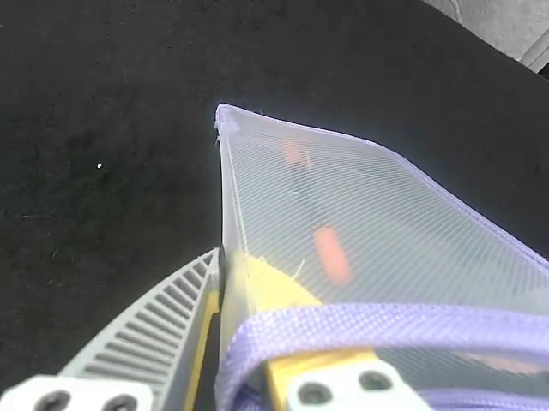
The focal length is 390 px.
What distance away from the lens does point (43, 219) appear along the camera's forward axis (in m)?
0.239

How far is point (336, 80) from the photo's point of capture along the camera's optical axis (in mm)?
291

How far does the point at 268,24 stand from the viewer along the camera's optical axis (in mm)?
290

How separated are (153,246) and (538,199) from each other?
0.291 m

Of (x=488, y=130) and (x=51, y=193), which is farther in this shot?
(x=488, y=130)

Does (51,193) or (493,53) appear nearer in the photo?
(51,193)

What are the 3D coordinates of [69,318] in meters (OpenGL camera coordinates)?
(-0.115, -0.070, -0.230)

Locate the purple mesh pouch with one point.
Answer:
[360,223]

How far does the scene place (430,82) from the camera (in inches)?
11.97

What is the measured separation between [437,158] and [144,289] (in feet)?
0.746

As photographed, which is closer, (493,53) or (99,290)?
(99,290)

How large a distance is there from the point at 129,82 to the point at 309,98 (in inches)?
4.95

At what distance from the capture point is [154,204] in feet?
0.824

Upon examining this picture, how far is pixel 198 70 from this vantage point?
0.900 feet

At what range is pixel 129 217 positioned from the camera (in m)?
0.247

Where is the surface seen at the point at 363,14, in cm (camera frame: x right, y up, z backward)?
(7.6, 14.4, -30.5)

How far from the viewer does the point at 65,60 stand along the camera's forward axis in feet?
0.853

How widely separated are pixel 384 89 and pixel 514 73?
117 millimetres
